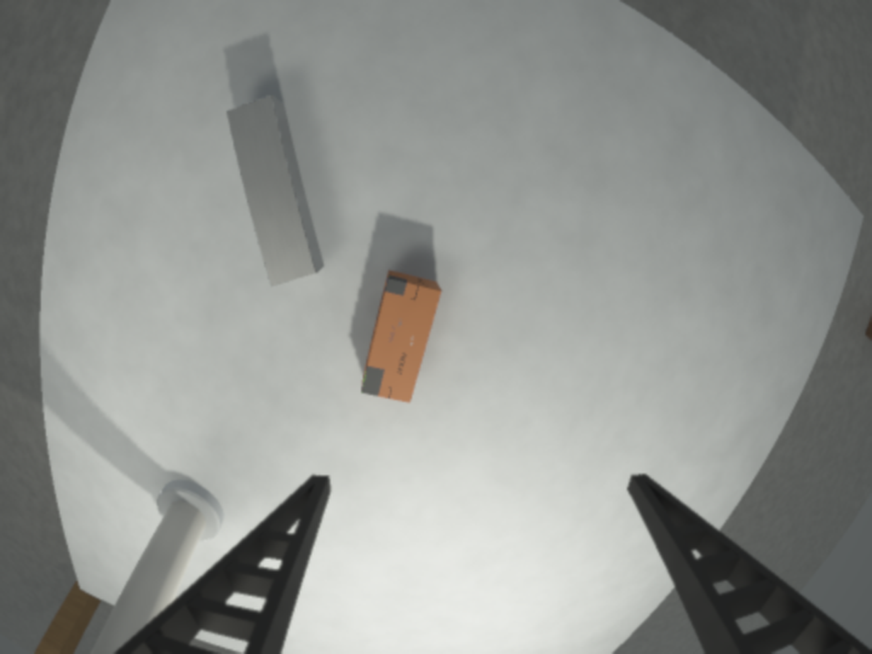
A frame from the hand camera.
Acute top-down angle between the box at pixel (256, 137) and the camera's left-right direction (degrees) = 77
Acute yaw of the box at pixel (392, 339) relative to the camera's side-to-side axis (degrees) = 75
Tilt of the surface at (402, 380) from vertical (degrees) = 90
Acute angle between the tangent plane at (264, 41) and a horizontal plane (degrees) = 0
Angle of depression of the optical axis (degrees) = 72
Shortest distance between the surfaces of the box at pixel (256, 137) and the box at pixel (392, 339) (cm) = 5.9
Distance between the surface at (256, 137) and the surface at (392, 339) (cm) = 21.1
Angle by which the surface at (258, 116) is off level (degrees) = 0
